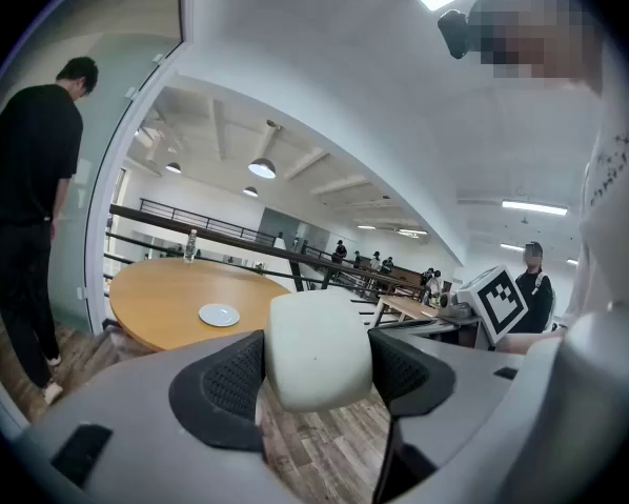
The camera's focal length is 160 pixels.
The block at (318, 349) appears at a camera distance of 0.07m.
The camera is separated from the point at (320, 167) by 5.13m.
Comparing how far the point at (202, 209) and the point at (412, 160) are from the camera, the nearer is the point at (412, 160).
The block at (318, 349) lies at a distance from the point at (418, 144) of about 3.17m.
